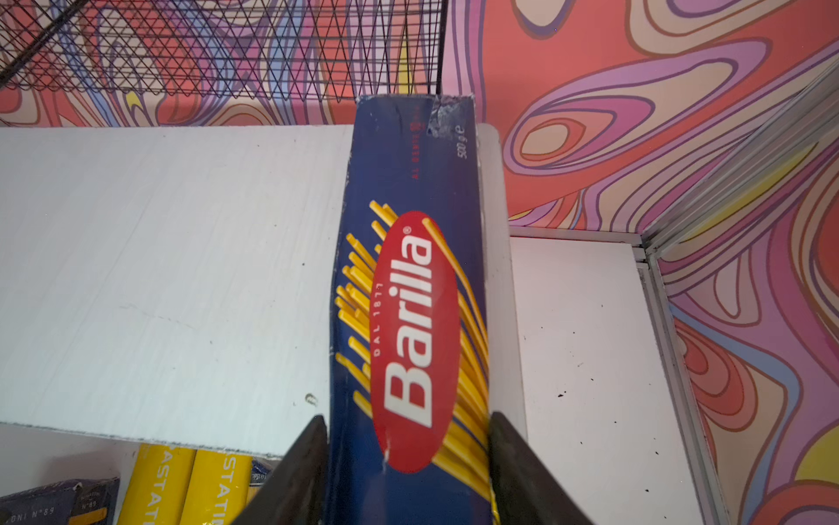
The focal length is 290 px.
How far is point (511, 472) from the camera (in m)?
0.07
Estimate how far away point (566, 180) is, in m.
0.48
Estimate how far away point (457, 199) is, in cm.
12.8
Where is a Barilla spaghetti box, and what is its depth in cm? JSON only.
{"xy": [409, 295], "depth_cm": 9.9}
